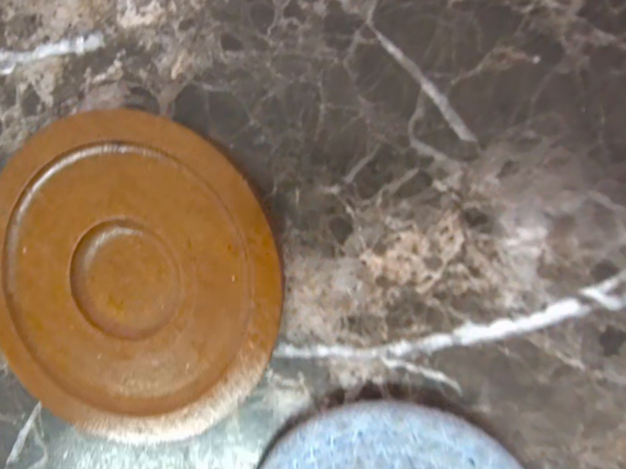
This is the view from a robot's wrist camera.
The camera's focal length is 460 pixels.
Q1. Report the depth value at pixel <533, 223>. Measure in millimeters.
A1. Approx. 153 millimeters

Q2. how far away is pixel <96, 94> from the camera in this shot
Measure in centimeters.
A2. Approx. 14.8 centimeters

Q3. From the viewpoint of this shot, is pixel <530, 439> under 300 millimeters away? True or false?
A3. True

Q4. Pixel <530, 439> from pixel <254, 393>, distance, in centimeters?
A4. Approx. 9.1 centimeters

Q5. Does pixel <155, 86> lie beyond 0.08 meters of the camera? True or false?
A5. True

